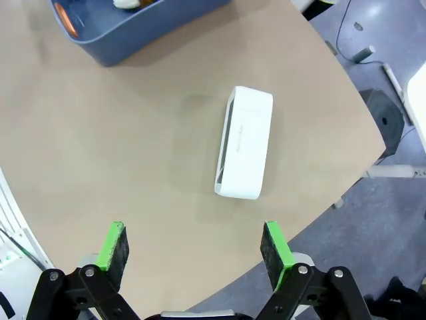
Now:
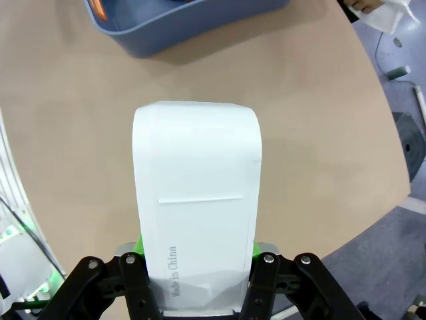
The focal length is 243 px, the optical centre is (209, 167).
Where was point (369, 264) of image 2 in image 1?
[372, 245]
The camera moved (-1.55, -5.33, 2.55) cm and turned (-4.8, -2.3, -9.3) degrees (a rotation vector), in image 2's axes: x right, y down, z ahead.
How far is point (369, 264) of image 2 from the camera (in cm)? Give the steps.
Match in image 1: (372, 245)
Lens distortion: too large to triangulate
Depth by eye ~ 106.7 cm
